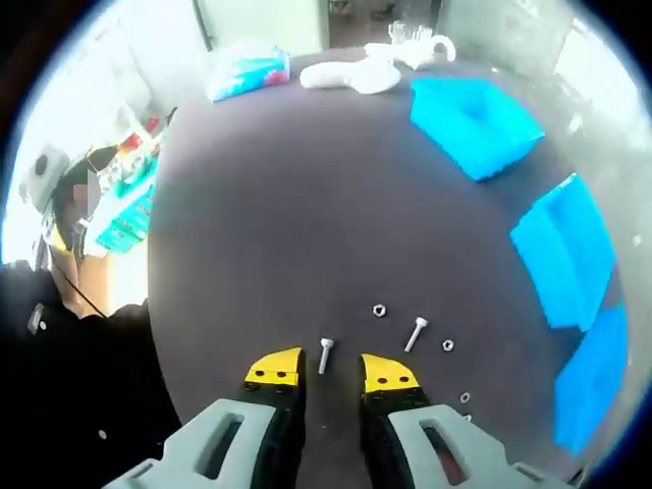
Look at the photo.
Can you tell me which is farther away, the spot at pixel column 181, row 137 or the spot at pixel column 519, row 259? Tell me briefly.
Probably the spot at pixel column 181, row 137.

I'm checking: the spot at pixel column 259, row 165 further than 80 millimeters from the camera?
Yes

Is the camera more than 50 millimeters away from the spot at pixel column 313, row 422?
Yes

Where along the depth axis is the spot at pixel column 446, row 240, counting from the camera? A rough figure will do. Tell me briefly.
156 millimeters or so.

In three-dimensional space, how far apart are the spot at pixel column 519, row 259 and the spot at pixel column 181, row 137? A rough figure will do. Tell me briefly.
Roughly 445 millimeters.

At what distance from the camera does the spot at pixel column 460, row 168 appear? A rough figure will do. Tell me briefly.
About 182 millimeters.

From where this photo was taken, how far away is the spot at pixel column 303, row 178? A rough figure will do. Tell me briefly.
Somewhere near 180 millimeters.

